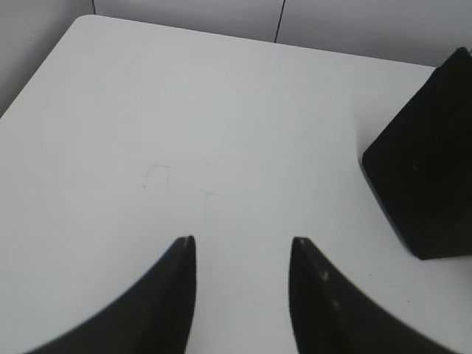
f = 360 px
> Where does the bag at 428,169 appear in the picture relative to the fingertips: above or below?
above
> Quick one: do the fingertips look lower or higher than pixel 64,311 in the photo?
higher
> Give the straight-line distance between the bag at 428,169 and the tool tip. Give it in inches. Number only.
13
